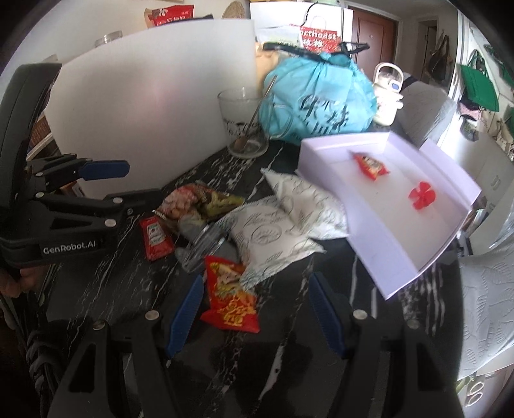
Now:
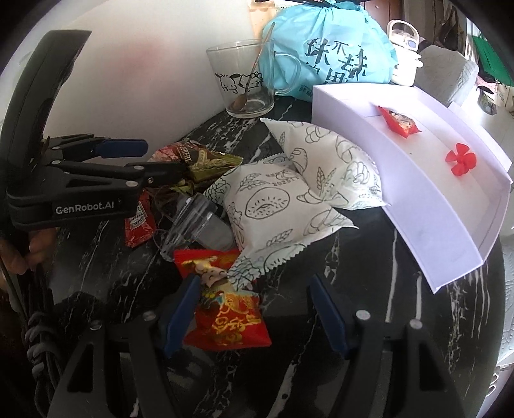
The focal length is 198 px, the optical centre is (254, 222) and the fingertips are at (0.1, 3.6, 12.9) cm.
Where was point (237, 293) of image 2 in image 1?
[245, 290]
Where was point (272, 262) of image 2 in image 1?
[268, 273]
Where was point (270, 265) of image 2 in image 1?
[266, 275]
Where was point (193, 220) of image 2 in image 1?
[209, 243]
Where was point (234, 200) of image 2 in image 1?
[241, 231]
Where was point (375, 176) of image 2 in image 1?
[340, 216]
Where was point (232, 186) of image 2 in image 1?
[239, 220]
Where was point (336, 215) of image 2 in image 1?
[311, 243]
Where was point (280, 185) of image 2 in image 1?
[275, 222]
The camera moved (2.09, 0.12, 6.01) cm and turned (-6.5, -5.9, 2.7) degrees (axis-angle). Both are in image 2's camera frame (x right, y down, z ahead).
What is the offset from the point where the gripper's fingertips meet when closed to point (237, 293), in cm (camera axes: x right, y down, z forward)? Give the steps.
Same point in image 1: (245, 290)
Lens distortion: small
With the camera's turn undone = (245, 290) rotated by (6.5, 5.9, -2.7) degrees = (268, 266)
Parallax in x = 268 - 237 = 31 px
Pixels from centre = 268 - 254 = 14 px
Depth = (focal length * move right - pixels from centre * move ahead) / parallax = (198 * 2.09 - 14 * 6.01) / 31 = (413.82 - 84.14) / 31 = 329.68 / 31 = 10.6 cm
Right of the camera = (x - centre x) * depth / focal length = (237 - 254) * 10.6 / 198 = -0.9 cm
Down from the camera = (y - centre y) * depth / focal length = (293 - 222) * 10.6 / 198 = 3.8 cm
From the fingertips = (right, down, depth) - fingertips = (-0.9, 3.8, 10.6) - (0.1, 3.6, 12.9) = (-1.0, 0.2, -2.3) cm
Between the fingers? yes
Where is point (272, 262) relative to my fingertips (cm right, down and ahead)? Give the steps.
Same point in image 1: (268, 273)
Lens distortion: small
With the camera's turn undone = (268, 273) rotated by (6.5, 5.9, -2.7) degrees = (290, 249)
Parallax in x = 290 - 272 = 18 px
Pixels from centre = 290 - 254 = 36 px
Depth = (focal length * move right - pixels from centre * move ahead) / parallax = (198 * 2.09 - 36 * 6.01) / 18 = (413.82 - 216.36) / 18 = 197.46 / 18 = 11.0 cm
Right of the camera = (x - centre x) * depth / focal length = (272 - 254) * 11.0 / 198 = 1.0 cm
Down from the camera = (y - centre y) * depth / focal length = (262 - 222) * 11.0 / 198 = 2.2 cm
From the fingertips = (right, down, depth) - fingertips = (1.0, 2.2, 11.0) - (0.1, 3.6, 12.9) = (0.9, -1.4, -1.9) cm
Between the fingers? no
